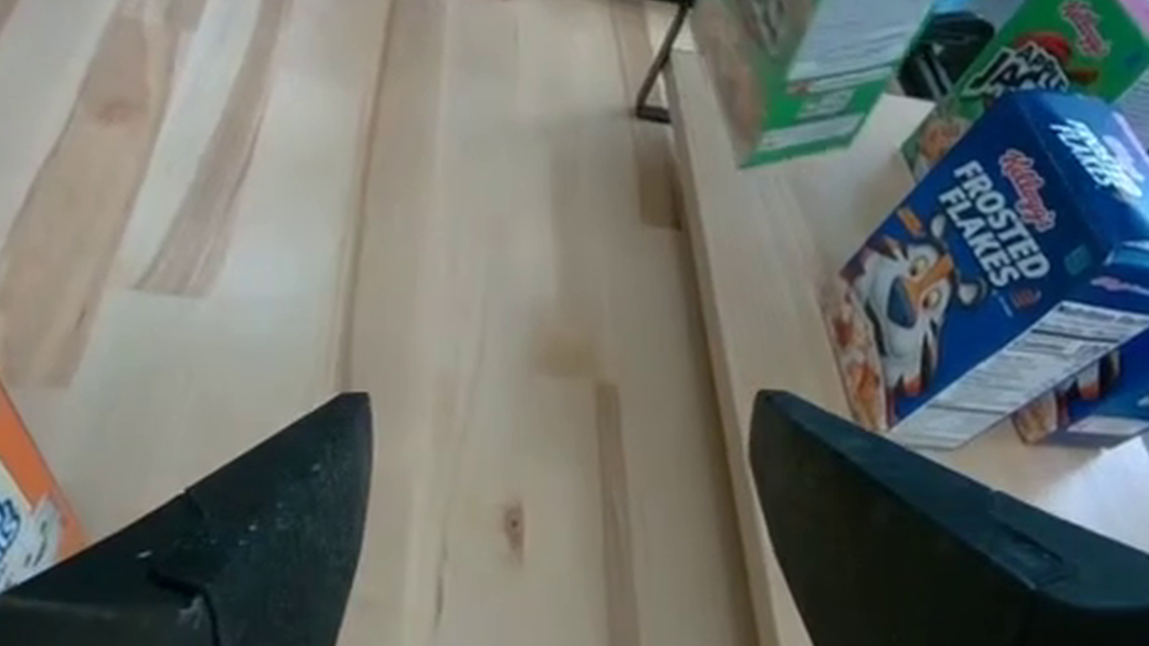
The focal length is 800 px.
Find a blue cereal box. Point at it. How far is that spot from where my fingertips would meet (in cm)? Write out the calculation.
Where the fingertips would meet: pixel (584, 432), depth ~ 10.9 cm
Blue cereal box: pixel (1039, 252), depth ~ 24.1 cm
Ahead = object depth - fingertip depth = 24.1 - 10.9 = 13.2 cm
Right of the fingertips ~ 15.1 cm
Down from the fingertips ~ -3.1 cm
Straight-line distance = sqrt(ahead**2 + right**2 + down**2) = sqrt(13.2**2 + 15.1**2 + (-3.1)**2) = 20.3 cm
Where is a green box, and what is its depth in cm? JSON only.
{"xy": [1105, 35], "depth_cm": 31.7}
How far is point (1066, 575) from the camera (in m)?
0.06
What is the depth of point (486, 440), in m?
0.33
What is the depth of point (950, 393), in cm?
27.7
